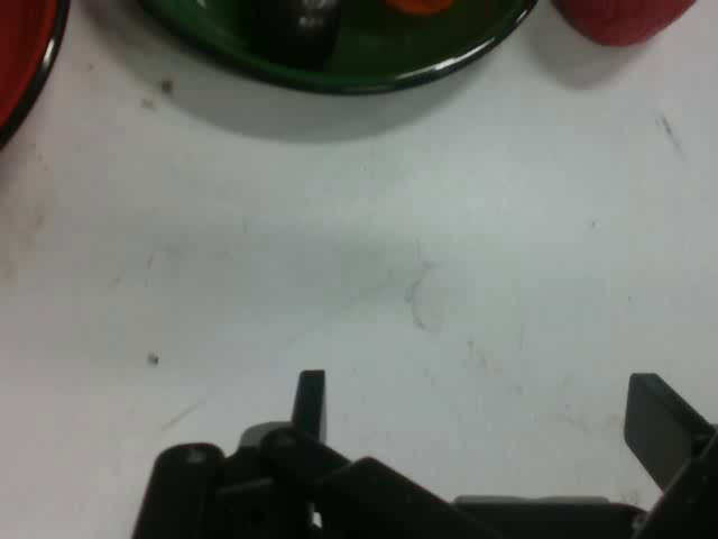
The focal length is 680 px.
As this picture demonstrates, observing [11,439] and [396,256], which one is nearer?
[11,439]

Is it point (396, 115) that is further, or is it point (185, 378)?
point (396, 115)

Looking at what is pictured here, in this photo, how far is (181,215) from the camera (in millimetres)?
296

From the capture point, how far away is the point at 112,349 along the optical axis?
0.919 feet

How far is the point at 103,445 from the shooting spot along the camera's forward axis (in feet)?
0.894

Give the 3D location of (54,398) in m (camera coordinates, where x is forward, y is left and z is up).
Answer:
(0.273, 0.122, -0.052)

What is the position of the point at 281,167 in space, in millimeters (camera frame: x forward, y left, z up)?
(308, 36, 46)

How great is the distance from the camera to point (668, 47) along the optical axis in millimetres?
354

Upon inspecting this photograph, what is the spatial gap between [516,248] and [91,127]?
0.650 ft

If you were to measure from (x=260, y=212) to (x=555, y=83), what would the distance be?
0.161 m

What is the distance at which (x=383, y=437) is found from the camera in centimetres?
29.0

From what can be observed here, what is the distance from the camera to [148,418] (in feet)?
0.909

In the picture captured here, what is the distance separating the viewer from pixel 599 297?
12.57 inches

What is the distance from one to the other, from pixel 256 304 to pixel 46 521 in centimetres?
11.5

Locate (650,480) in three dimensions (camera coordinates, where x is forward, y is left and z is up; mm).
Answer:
(306, -130, -94)

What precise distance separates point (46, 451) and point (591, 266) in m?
0.249

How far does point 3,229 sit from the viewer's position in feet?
0.929

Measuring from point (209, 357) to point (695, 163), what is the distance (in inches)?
10.00

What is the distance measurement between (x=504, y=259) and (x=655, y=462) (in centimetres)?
17.1

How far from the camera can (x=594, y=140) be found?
1.103 ft
